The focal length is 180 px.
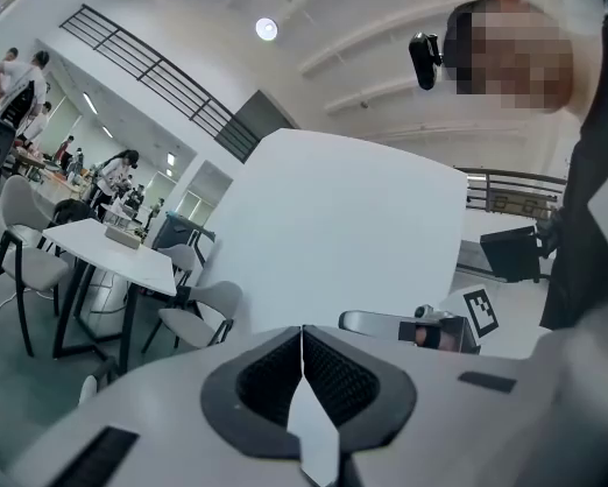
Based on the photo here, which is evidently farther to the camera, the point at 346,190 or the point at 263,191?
the point at 263,191

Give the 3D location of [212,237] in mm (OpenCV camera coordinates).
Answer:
(-1218, -81, 2178)

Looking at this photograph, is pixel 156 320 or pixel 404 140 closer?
pixel 156 320

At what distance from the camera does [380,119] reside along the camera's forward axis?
4.123 metres

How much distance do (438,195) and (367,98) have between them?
4538mm

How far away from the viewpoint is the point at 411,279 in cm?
79.8

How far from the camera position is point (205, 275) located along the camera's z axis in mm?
2216

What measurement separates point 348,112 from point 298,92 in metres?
1.537

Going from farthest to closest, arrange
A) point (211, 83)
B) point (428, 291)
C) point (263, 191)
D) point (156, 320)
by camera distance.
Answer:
point (211, 83) → point (263, 191) → point (156, 320) → point (428, 291)

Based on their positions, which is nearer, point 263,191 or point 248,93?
point 263,191

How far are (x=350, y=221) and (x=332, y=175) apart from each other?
600mm

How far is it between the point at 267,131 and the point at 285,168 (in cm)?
277.8

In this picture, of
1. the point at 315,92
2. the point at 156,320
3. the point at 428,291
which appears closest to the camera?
the point at 428,291

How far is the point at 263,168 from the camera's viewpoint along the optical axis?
8.966ft

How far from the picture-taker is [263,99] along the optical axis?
378.7 cm

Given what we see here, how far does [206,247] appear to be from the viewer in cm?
212.4

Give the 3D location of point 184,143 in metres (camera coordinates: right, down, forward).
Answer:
(-2.368, -1.983, 2.785)

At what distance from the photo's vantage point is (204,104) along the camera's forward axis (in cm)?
283.4

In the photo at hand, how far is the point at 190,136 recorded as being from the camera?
280.3 cm

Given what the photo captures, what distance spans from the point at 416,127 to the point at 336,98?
2369 mm

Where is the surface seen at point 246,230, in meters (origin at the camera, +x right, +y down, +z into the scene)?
(-0.706, -0.163, 2.083)

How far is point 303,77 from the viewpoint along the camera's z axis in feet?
12.169

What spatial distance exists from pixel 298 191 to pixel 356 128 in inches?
177.78
